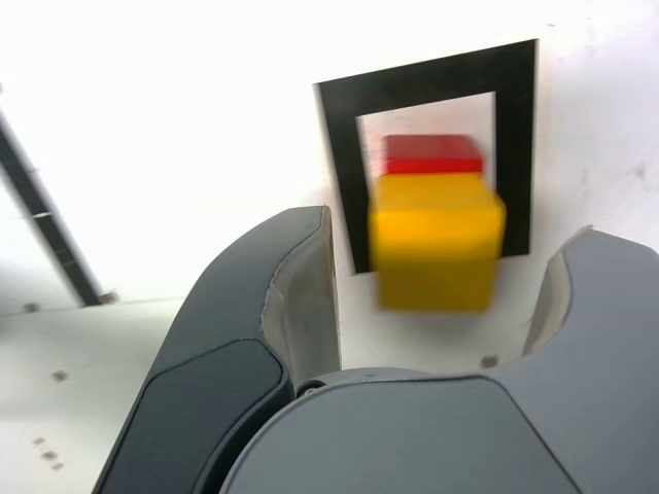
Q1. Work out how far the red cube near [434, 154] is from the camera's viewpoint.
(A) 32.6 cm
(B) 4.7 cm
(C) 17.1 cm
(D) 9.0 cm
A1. C

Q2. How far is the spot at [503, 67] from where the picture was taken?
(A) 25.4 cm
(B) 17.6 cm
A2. B

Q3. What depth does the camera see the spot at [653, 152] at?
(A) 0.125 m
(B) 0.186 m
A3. B

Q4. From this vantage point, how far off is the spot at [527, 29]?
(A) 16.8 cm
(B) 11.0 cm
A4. A

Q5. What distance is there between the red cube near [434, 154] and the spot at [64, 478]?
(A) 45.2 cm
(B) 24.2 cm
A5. A

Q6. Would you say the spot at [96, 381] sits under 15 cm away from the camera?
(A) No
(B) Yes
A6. A

